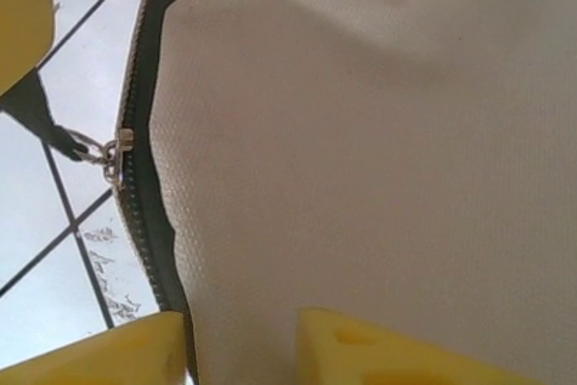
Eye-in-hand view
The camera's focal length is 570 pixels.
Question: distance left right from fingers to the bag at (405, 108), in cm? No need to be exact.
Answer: right: 5

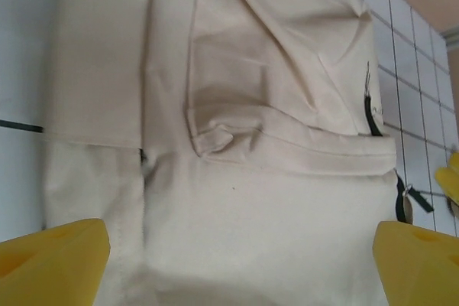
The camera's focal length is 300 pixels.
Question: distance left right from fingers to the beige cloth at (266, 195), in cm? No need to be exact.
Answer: right: 2

